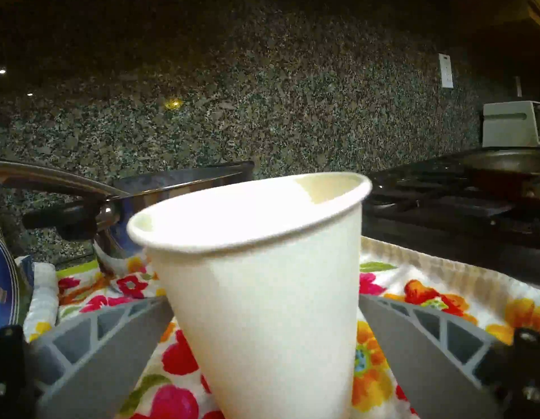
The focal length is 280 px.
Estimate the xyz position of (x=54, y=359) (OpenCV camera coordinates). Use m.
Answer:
(-0.055, 0.037, 0.058)

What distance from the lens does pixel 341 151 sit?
667mm

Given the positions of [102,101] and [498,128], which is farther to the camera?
[498,128]

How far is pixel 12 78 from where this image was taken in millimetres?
350

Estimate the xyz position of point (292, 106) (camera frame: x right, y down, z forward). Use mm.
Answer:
(49, -222, 590)

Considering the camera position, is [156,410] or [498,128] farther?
[498,128]

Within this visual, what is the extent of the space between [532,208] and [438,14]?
0.91 metres

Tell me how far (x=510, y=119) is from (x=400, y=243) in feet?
3.42

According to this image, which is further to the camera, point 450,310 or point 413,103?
point 413,103

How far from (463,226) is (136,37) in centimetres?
55.6

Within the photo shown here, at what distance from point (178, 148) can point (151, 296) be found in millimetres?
315

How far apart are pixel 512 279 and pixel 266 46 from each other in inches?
22.35

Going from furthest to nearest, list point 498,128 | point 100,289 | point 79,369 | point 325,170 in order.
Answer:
1. point 498,128
2. point 325,170
3. point 100,289
4. point 79,369

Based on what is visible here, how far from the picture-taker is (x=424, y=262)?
0.22 m

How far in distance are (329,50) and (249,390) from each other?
27.70 inches

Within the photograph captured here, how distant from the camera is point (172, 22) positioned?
45.7cm

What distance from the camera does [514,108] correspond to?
0.85m

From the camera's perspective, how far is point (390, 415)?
0.11 m

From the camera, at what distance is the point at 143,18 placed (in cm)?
43.3

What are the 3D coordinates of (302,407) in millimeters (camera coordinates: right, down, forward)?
(10, 61, 77)

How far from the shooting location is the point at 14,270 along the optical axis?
207 millimetres

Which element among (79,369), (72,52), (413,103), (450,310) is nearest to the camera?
(79,369)

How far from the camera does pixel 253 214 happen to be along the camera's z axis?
11.5 cm
